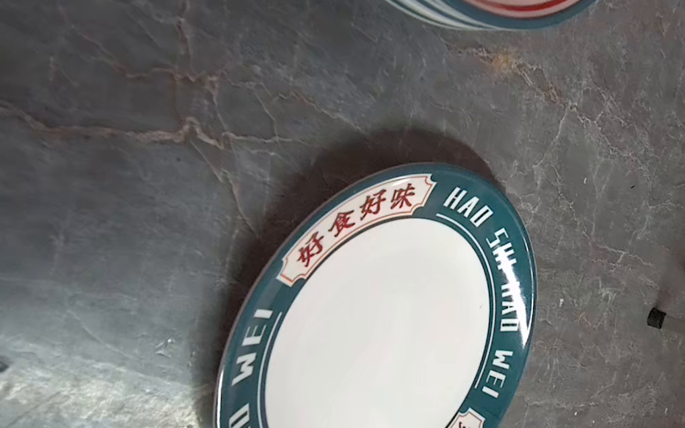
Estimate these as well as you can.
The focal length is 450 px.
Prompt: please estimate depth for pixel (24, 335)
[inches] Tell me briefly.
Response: That's 6.0 in.

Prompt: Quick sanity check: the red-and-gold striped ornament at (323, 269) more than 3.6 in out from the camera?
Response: This image doesn't seem to have a red-and-gold striped ornament in it.

